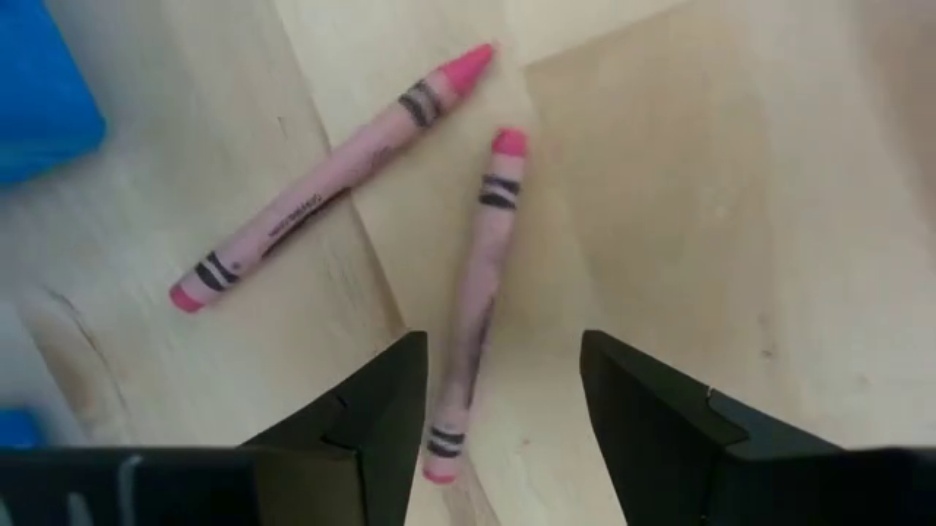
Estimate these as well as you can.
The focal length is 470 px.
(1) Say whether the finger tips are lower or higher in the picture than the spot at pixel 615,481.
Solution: higher
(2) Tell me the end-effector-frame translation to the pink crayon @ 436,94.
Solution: 1.7 cm left; 5.5 cm up; 0.8 cm forward
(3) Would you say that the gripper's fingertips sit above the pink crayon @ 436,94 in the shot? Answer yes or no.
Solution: no
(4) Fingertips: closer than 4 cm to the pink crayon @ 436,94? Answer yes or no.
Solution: no
